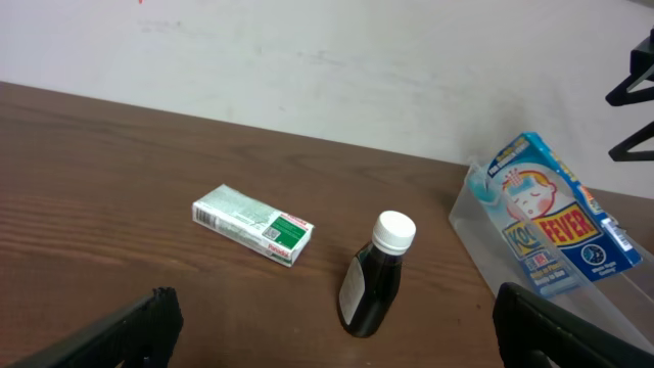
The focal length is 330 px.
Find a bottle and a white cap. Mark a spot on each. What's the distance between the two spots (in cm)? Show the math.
Bottle: pixel (371, 282), depth ~ 26.1 cm
White cap: pixel (393, 231), depth ~ 24.3 cm
Gap in the image plane ~ 4.5 cm
Depth gap = 26.1 - 24.3 = 1.8 cm
Straight-line distance = sqrt(gap in the image plane**2 + depth gap**2) = sqrt(4.5**2 + 1.8**2) = 4.8 cm
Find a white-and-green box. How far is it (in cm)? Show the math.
Location: (271, 231)
Edge pixels: (203, 198), (303, 247)
Size in pixels = sqrt((303 - 203)**2 + (247 - 198)**2) = 111 px
Real size ~ 12.1 cm
Depth = focal length * real size / size in pixels = 330 * 12.1 / 111 = 36.0 cm
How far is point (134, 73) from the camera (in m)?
0.532
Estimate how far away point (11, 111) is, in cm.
45.8
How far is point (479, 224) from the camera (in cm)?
41.2
